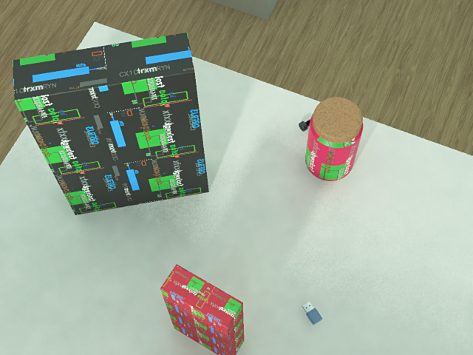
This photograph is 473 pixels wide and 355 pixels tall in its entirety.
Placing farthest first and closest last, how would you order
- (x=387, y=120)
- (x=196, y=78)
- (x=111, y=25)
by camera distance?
1. (x=111, y=25)
2. (x=387, y=120)
3. (x=196, y=78)

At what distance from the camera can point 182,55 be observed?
0.823 meters

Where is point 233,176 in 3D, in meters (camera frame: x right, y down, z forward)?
(-0.005, -0.002, 1.102)

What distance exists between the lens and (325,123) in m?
0.992

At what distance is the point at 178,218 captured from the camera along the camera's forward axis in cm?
107.2

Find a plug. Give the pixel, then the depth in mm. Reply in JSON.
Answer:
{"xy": [312, 313], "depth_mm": 996}

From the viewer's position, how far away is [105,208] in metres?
1.076

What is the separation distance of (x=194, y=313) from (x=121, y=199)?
270 mm

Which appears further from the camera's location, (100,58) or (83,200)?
(83,200)

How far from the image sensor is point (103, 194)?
1033 mm

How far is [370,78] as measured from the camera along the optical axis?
7.114ft

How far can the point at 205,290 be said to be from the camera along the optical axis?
0.839 meters

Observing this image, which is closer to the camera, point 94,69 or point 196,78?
point 94,69

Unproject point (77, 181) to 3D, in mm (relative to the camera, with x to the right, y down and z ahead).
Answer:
(-215, 6, 987)

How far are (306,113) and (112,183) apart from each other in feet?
1.094

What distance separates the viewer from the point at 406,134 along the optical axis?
112.9cm

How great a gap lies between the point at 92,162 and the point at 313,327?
37.2 cm

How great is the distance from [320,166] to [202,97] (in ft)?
0.770
